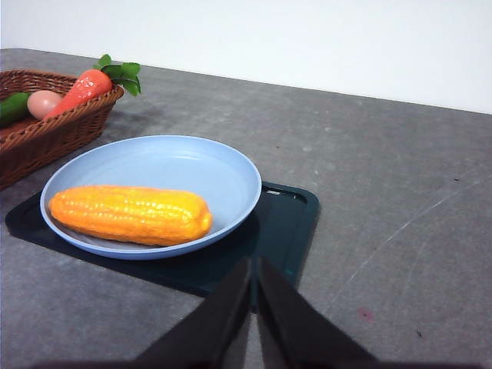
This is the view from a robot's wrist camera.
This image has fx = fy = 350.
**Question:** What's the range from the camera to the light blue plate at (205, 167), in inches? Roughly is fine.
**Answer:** 16 inches

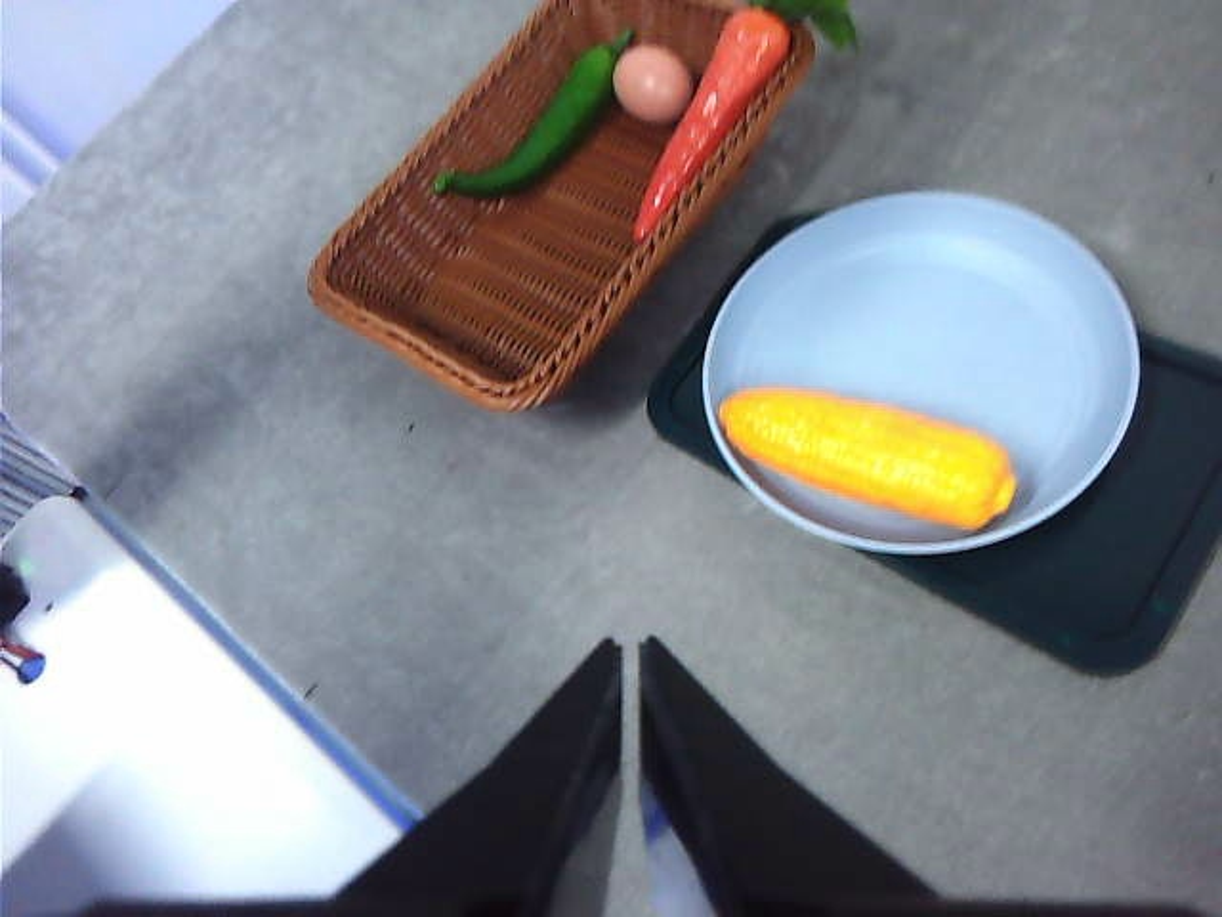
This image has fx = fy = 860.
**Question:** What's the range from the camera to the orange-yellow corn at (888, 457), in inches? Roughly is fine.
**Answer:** 15 inches

